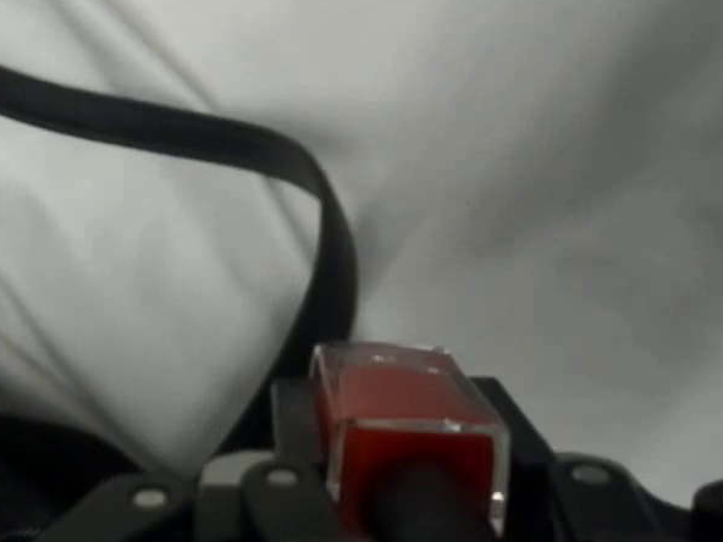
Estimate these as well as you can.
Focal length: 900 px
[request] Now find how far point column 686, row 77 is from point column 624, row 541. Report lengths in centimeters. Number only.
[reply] 17
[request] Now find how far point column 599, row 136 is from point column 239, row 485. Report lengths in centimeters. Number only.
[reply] 17
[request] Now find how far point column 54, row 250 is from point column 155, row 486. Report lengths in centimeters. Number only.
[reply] 18
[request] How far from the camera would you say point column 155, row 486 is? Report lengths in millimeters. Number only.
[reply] 119
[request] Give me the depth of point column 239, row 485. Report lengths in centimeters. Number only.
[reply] 12
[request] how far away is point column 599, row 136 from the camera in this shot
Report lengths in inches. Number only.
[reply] 10
